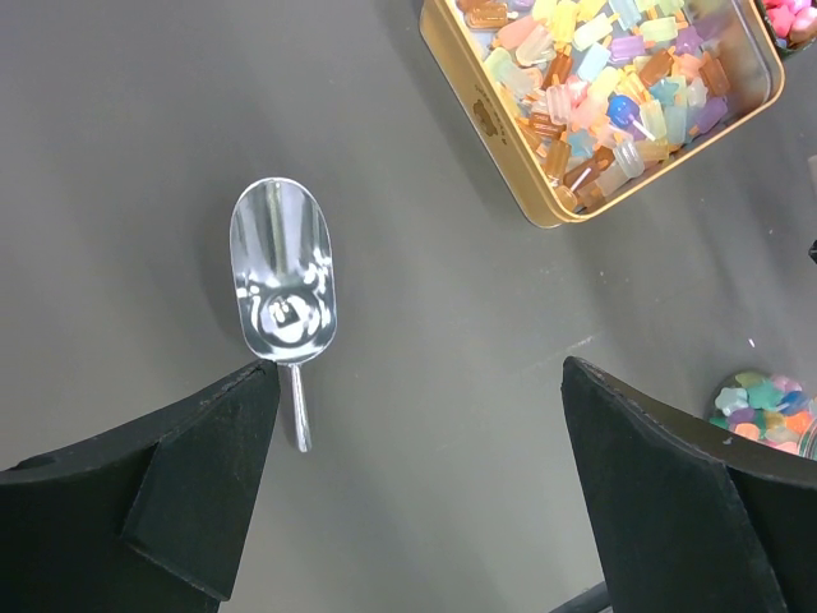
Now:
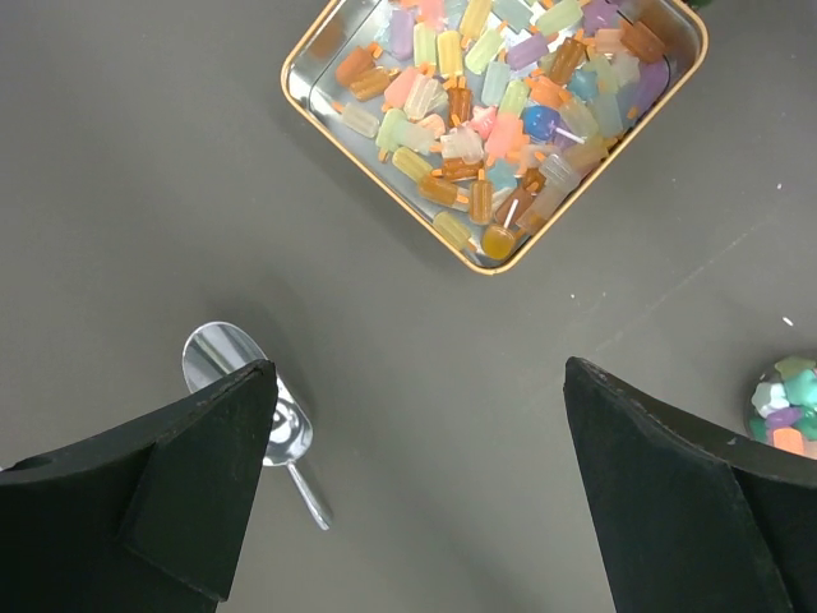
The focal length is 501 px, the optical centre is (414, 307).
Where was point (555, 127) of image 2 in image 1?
[633, 118]
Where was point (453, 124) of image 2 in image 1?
[552, 83]
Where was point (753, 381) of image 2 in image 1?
[718, 386]
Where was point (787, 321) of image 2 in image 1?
[751, 342]
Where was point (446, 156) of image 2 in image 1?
[536, 109]
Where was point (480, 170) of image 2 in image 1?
[563, 132]
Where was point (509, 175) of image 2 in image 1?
[587, 146]
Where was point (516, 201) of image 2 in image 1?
[588, 169]
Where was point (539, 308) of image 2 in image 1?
[572, 276]
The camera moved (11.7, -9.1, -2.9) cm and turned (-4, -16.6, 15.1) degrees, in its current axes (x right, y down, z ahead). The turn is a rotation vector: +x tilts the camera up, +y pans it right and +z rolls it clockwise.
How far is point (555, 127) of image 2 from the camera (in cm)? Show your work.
In image 1: (633, 118)
Lens distortion: small
With the camera's turn undone = (633, 118) rotated by (4, 16.6, -15.1) degrees = (767, -47)
Parallax in x = 767 - 555 = 212 px
Pixels from centre = 767 - 414 = 353 px
Depth = (focal length * move right - pixels from centre * move ahead) / parallax = (501 * 11.7 - 353 * (-2.9)) / 212 = (5861.7 - (-1023.7)) / 212 = 6885.4 / 212 = 32.5 cm
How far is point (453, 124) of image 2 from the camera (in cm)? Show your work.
In image 1: (552, 83)
Lens distortion: small
With the camera's turn undone = (552, 83) rotated by (4, 16.6, -15.1) degrees = (651, -44)
Parallax in x = 651 - 453 = 198 px
Pixels from centre = 651 - 414 = 237 px
Depth = (focal length * move right - pixels from centre * move ahead) / parallax = (501 * 11.7 - 237 * (-2.9)) / 198 = (5861.7 - (-687.3)) / 198 = 6549 / 198 = 33.1 cm
